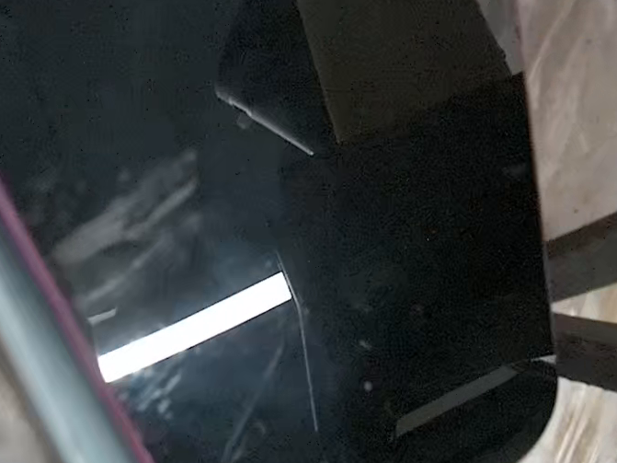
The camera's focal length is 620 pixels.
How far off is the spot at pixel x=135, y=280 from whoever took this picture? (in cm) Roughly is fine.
Its depth is about 7 centimeters.
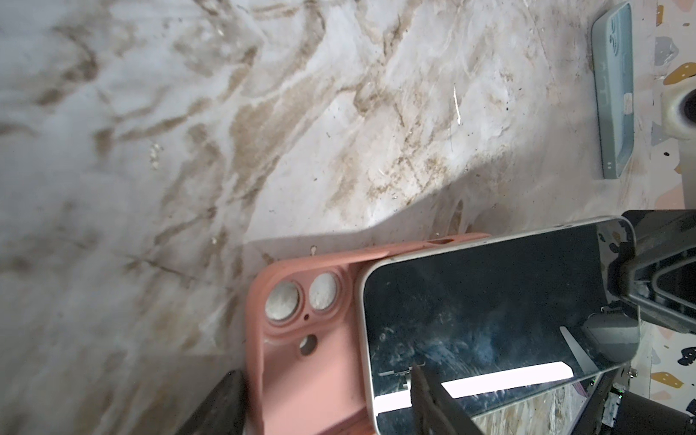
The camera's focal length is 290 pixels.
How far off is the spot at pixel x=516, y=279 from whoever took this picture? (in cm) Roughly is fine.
Its depth is about 14 centimeters.
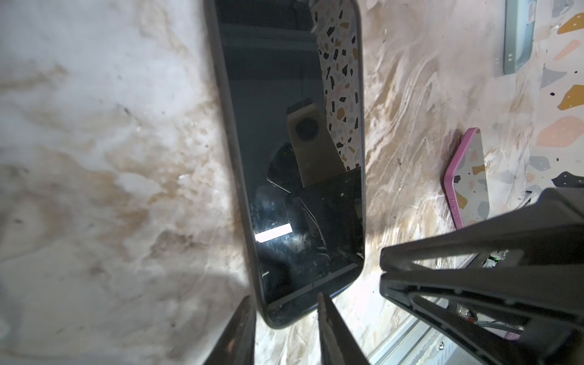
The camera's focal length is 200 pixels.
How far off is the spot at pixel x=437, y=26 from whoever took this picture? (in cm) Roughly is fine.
Its depth is about 16 centimeters.
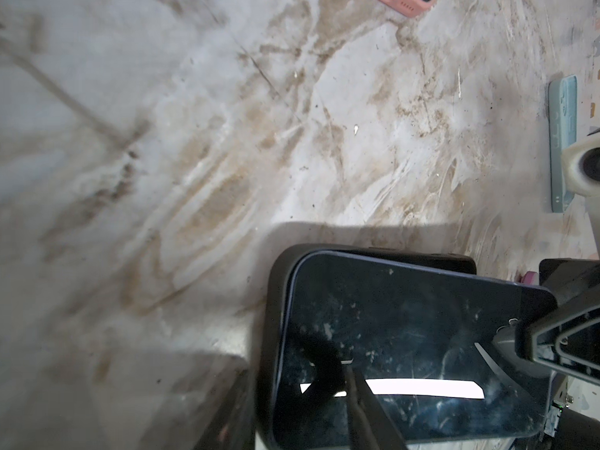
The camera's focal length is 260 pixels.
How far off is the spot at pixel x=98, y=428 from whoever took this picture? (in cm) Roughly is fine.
Its depth is about 7 centimeters.
